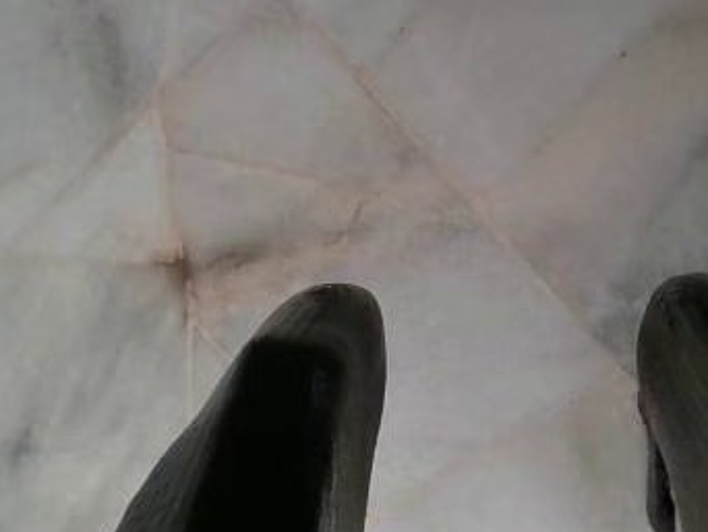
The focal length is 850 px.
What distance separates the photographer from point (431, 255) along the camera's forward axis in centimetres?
69.1

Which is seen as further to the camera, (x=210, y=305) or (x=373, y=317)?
(x=210, y=305)

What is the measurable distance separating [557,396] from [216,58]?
1.345ft

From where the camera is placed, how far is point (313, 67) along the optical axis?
0.72m

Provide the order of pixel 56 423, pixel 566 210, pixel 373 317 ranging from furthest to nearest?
pixel 56 423 → pixel 566 210 → pixel 373 317

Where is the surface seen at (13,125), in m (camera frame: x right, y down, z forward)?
(-0.314, -0.130, 0.824)

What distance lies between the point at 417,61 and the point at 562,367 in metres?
0.28

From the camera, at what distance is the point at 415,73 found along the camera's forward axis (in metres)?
0.70

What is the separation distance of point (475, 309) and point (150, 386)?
29.4 cm

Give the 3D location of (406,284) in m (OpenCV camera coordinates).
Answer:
(0.044, 0.017, 0.697)

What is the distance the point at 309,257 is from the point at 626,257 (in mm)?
261

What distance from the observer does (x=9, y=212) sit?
2.680 ft

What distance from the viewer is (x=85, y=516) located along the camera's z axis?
30.72 inches

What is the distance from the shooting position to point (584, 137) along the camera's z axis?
660 mm

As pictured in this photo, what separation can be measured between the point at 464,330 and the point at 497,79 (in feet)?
0.68

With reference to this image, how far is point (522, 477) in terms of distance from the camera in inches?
26.28

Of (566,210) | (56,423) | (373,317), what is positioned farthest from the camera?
(56,423)

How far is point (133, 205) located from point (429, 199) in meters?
0.27

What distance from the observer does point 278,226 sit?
2.391 ft

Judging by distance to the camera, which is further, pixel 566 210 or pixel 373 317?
pixel 566 210

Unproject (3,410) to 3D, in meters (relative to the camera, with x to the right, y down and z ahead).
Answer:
(-0.316, 0.133, 0.807)

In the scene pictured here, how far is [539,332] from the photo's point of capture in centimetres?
66.6

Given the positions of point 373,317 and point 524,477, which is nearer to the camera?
point 373,317
